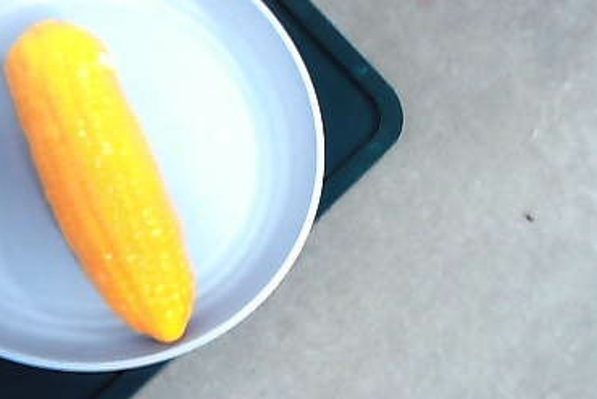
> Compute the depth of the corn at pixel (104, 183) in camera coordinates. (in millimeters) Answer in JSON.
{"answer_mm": 288}
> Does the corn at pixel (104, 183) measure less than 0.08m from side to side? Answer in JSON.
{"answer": true}
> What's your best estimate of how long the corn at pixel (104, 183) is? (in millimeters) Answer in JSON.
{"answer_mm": 138}
